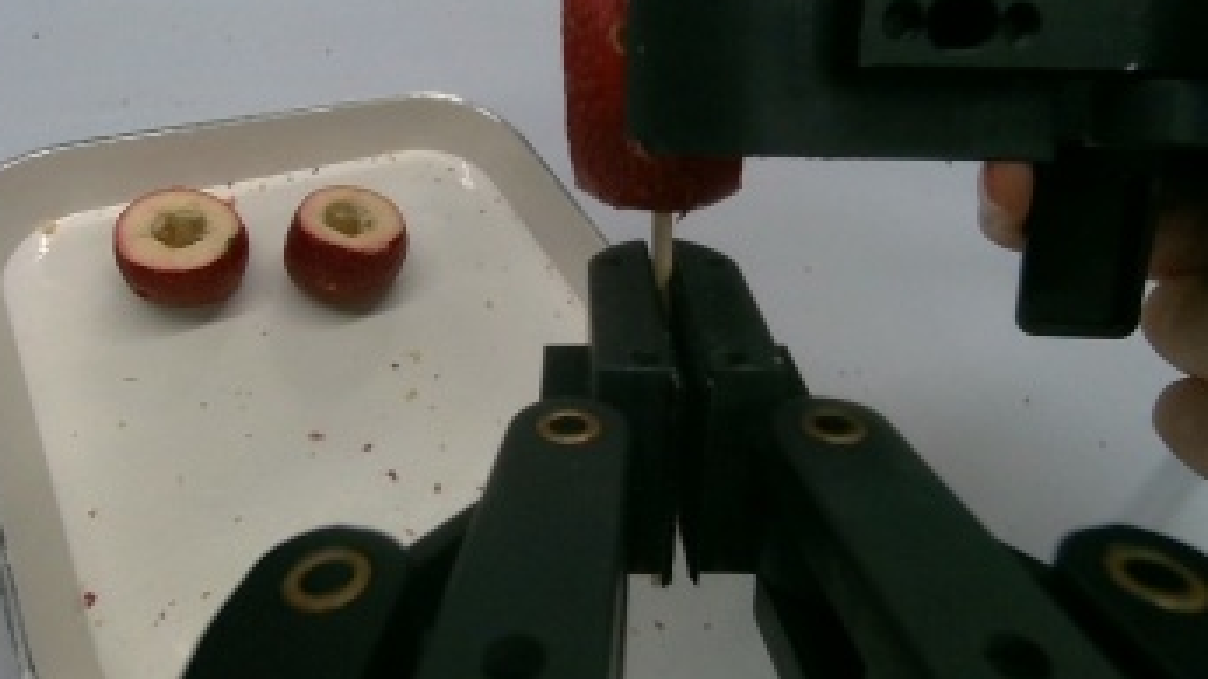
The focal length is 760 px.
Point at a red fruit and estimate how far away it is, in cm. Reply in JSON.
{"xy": [176, 229], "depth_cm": 18.5}
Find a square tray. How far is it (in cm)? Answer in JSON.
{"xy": [194, 432], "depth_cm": 16.7}
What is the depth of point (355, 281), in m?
0.19
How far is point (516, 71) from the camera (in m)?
0.30
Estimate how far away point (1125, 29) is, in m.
0.07
